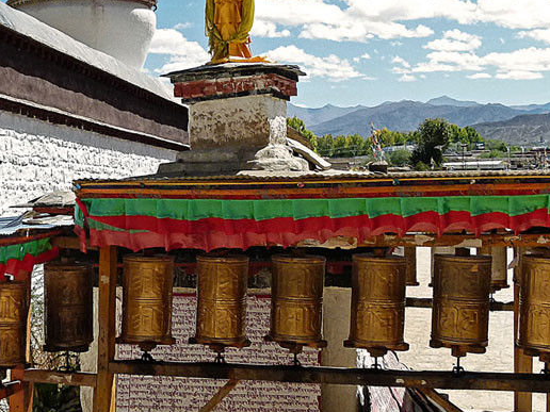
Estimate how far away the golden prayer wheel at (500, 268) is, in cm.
626.6
